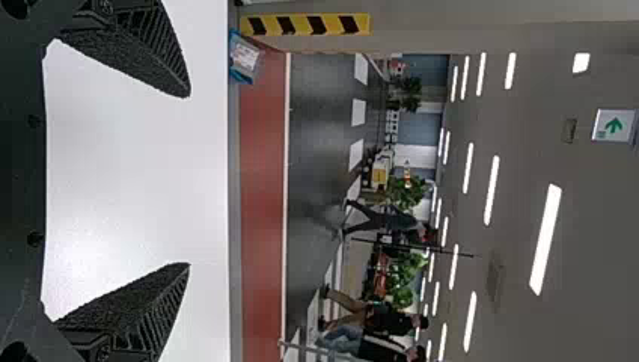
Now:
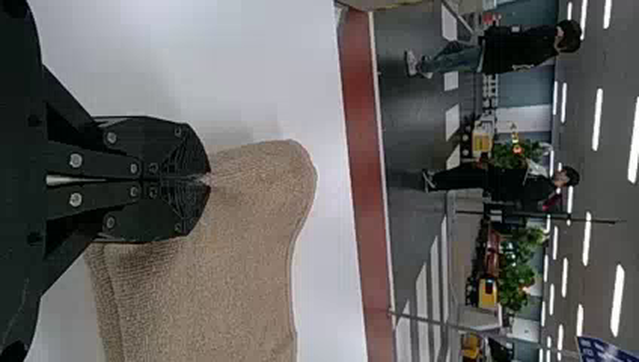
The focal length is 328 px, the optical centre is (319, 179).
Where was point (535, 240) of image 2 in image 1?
[416, 264]
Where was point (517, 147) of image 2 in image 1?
[408, 182]
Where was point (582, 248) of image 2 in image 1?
[449, 275]
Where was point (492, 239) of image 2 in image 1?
[381, 261]
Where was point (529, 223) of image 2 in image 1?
[413, 250]
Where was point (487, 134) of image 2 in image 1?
[384, 169]
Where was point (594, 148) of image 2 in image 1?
[464, 192]
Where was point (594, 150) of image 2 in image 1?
[464, 193]
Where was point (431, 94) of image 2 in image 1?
[339, 129]
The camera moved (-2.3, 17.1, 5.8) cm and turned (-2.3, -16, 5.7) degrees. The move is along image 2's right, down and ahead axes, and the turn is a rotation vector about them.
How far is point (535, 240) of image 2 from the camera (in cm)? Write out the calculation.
Same point in image 1: (416, 264)
Lens distortion: small
Without the rotation = (416, 264) rotated by (2.3, 16, -5.7) degrees = (535, 245)
Shift in y = 245 − 240 = 5 px, too small to triangulate
Depth by eye ≈ 1165.6 cm
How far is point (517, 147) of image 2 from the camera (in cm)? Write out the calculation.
Same point in image 1: (408, 182)
Lens distortion: small
Without the rotation = (408, 182) rotated by (2.3, 16, -5.7) degrees = (517, 153)
Shift in y = 153 − 147 = 6 px, too small to triangulate
Depth by eye ≈ 832.3 cm
